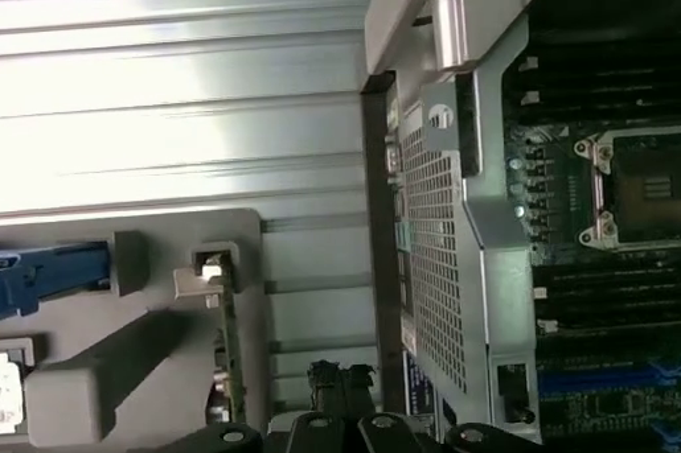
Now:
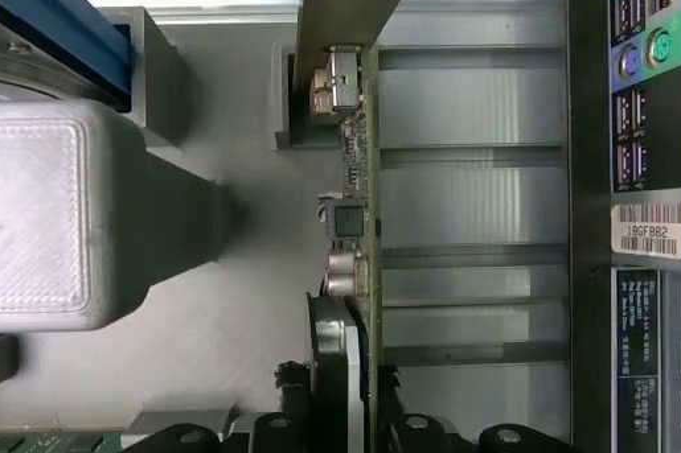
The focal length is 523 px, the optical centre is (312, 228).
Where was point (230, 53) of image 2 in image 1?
[170, 229]
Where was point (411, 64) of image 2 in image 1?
[283, 227]
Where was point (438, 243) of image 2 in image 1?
[305, 336]
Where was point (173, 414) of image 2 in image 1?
[148, 449]
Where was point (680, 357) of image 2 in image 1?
[442, 404]
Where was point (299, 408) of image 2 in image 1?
on the gripper
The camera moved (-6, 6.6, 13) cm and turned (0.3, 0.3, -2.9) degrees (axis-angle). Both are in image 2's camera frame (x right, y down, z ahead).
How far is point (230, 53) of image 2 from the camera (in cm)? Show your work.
Match in image 1: (170, 229)
Lens distortion: small
Without the rotation = (170, 229) rotated by (-0.3, -0.3, 2.9) degrees = (167, 224)
Parallax in y = 224 - 53 = 171 px
Pixels from centre = 224 - 228 = -4 px
Depth = (focal length × move down - pixels from centre × move ahead) / parallax = (523 × 6.6 - (-4) × 13) / 171 = (3451.8 - (-52)) / 171 = 3503.8 / 171 = 20.5 cm
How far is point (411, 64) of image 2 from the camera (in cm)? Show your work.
Match in image 1: (283, 227)
Lens distortion: small
Without the rotation = (283, 227) rotated by (-0.3, -0.3, 2.9) degrees = (280, 228)
Parallax in y = 228 - 64 = 164 px
Pixels from centre = 228 - 228 = 0 px
Depth = (focal length × move down - pixels from centre × move ahead) / parallax = (523 × 6.6 - 0 × 13) / 164 = (3451.8 - 0) / 164 = 3451.8 / 164 = 21.0 cm
